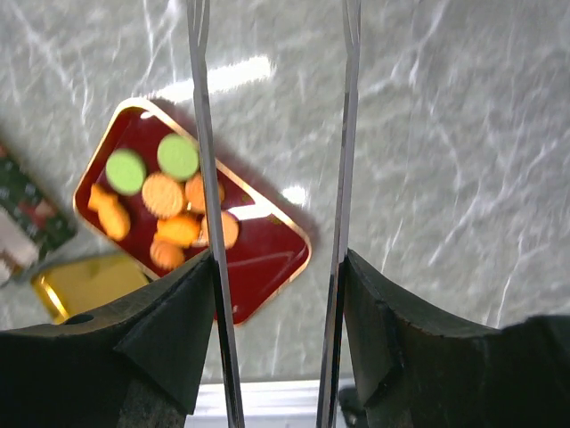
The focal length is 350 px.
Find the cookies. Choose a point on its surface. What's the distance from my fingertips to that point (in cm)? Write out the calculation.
Where the fingertips would meet: at (279, 255), depth ≈ 14.9 cm
Cookies: at (165, 194), depth ≈ 36.4 cm
Ahead = object depth − fingertip depth = 36.4 − 14.9 = 21.5 cm
Right of the fingertips ≈ -12.6 cm
Down from the fingertips ≈ -3.6 cm
Straight-line distance = √(ahead² + right² + down²) = √(21.5² + (-12.6)² + (-3.6)²) = 25.2 cm
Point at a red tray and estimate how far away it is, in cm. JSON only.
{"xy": [258, 259], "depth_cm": 38.8}
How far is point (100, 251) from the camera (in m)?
0.431
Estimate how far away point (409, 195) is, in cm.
33.2
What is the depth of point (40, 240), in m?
0.384
